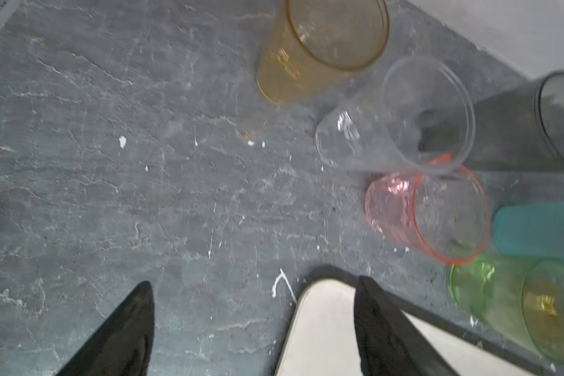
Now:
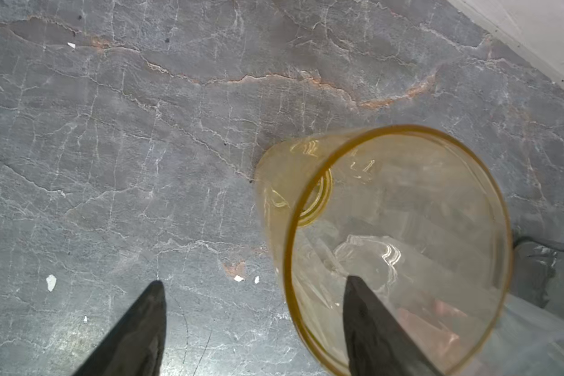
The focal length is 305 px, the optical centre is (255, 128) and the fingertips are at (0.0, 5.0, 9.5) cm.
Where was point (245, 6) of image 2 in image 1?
out of view
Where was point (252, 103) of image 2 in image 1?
[251, 30]
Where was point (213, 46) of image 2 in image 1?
out of view
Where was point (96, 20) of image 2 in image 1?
out of view
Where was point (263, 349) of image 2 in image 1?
[272, 194]
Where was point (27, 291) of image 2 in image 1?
[106, 147]
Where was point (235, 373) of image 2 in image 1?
[253, 210]
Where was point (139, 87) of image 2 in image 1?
[179, 18]
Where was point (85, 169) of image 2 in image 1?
[145, 67]
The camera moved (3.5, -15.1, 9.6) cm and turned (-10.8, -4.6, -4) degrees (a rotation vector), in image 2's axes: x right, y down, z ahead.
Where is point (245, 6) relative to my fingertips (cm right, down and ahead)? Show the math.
In image 1: out of view, so can't triangulate
Estimated depth ~ 22.9 cm
Right of the camera ~ -0.8 cm
Down from the camera ~ -8.5 cm
From the fingertips = (right, down, depth) - fingertips = (-0.8, -8.5, 22.9) - (0.0, 5.0, 9.5) = (-0.8, -13.5, 13.4) cm
Between the fingers? no
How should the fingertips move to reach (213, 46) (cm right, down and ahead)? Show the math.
In image 1: out of view, so can't triangulate
Estimated depth ~ 22.5 cm
Right of the camera ~ -3.1 cm
Down from the camera ~ -5.7 cm
From the fingertips = (right, down, depth) - fingertips = (-3.1, -5.7, 22.5) - (0.0, 5.0, 9.5) = (-3.1, -10.7, 13.0) cm
Between the fingers? no
